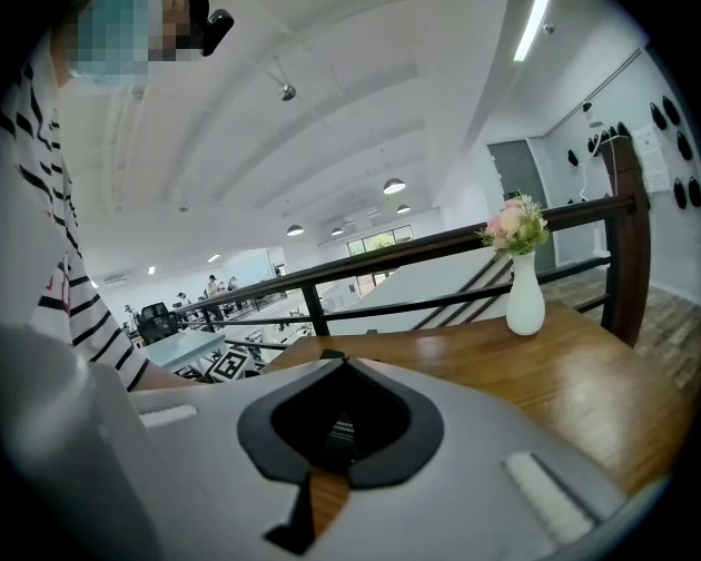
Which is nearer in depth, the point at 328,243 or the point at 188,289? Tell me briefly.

The point at 188,289, by the look of it.

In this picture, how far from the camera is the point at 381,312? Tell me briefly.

Roughly 2.7 ft.

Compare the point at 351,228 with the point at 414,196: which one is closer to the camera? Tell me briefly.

The point at 414,196, it seems.

